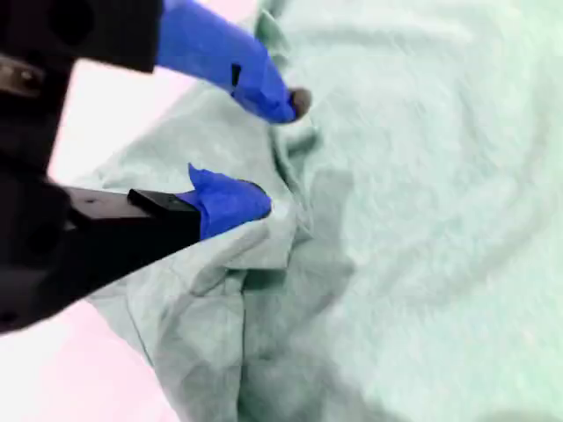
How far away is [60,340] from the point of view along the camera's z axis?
24.2cm

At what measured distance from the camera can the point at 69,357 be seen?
231 millimetres

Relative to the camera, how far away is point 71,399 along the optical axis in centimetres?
21.8

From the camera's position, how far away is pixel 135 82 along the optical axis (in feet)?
1.074

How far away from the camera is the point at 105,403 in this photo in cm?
20.2

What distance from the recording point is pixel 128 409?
0.191 meters

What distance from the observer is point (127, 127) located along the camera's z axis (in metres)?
0.305
